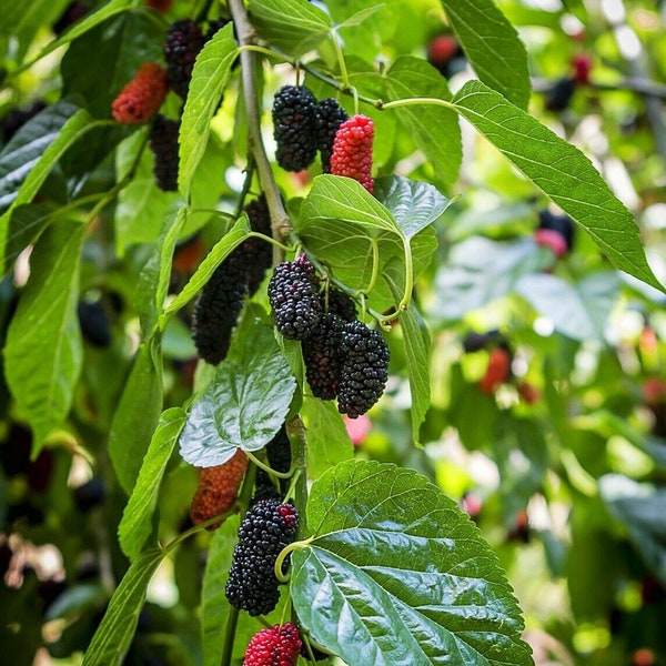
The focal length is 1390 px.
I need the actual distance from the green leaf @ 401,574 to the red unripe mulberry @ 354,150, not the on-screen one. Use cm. 11.2 centimetres
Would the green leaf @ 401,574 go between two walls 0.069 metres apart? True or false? True
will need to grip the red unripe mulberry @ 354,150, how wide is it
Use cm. 1.0 centimetres
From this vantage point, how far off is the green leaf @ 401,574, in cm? 32.7 centimetres
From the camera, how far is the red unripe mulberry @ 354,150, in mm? 365 millimetres
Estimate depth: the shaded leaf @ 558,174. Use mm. 356 millimetres
